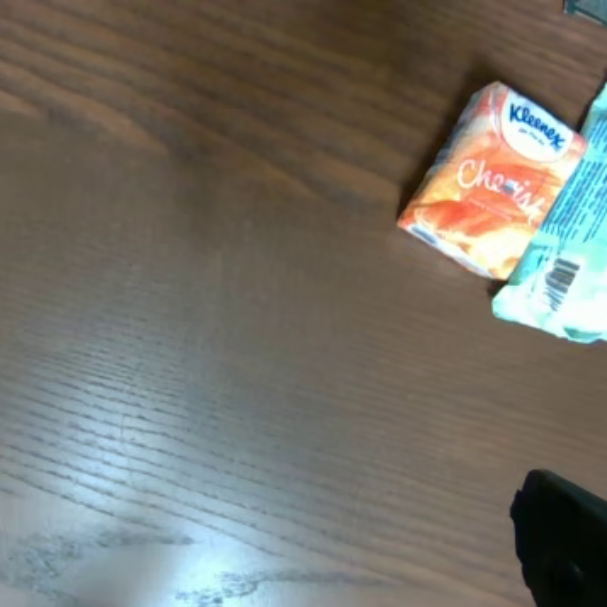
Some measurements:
<question>Work out how far left or right the green packet seen at column 594, row 286 is from the claw.</question>
<answer>159 millimeters to the right</answer>
<question>After going 300 millimeters forward, am I still short of the orange Kleenex pack? Yes or no?</question>
<answer>no</answer>
<question>To get the tool pointing straight at the orange Kleenex pack, which way do I go and by how much?</question>
<answer>115 millimeters to the right; 24 millimeters up</answer>
<question>Tell me whether the jaws would still fall short of the green packet seen at column 594, row 286 once pushed 280 millimeters along their axis. Yes or no?</question>
<answer>no</answer>
